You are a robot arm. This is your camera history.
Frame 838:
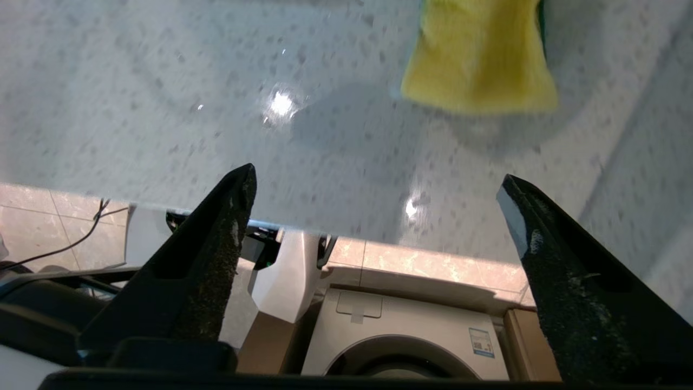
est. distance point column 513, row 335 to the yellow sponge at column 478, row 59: 50.7 in.
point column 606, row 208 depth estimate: 5.4 in.
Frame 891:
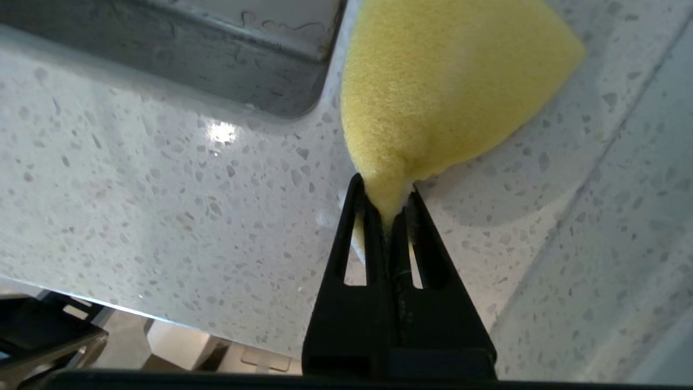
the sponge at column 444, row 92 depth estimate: 4.1 in.
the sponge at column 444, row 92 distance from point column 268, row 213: 3.3 in.
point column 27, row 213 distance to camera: 5.6 in.
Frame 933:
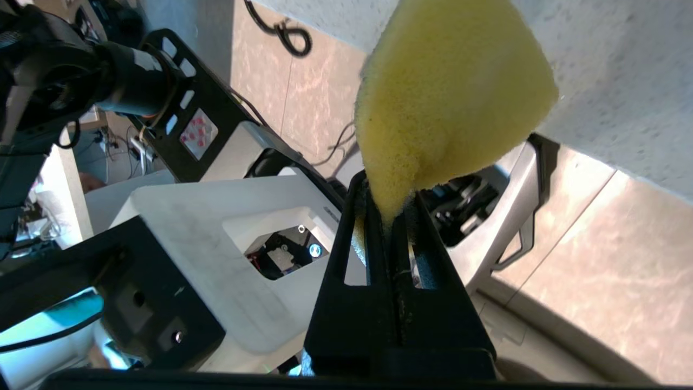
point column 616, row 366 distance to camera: 46.2 in.
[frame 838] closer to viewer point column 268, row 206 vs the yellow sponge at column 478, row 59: The yellow sponge at column 478, row 59.
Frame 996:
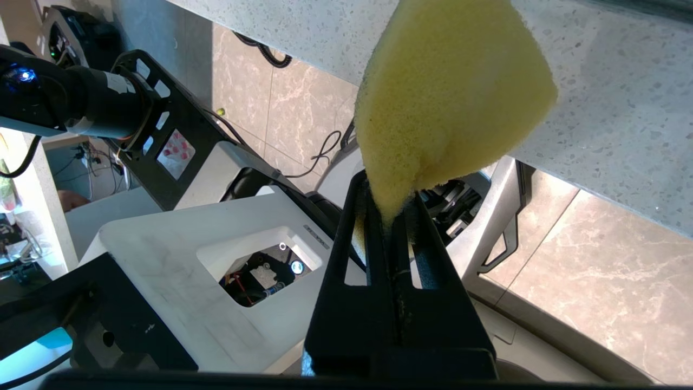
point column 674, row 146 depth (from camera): 8.0 in.
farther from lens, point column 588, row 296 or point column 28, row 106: Point column 588, row 296.
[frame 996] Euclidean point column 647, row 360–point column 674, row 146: 52.0 in.
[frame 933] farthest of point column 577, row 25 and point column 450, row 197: Point column 450, row 197.
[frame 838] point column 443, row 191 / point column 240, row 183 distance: 3.6 in.
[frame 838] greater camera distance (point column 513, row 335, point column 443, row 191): Point column 513, row 335.
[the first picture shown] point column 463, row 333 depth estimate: 47.2 in.
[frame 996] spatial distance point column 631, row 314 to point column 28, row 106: 59.6 in.
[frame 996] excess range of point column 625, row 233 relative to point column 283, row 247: 22.4 in.
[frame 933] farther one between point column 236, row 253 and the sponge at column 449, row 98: Point column 236, row 253.
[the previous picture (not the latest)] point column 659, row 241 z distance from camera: 39.1 in.
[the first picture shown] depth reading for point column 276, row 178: 6.6 in.
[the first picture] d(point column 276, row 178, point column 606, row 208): 5.5 in.
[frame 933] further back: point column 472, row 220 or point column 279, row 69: Point column 279, row 69.
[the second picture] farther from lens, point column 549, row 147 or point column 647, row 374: Point column 549, row 147.
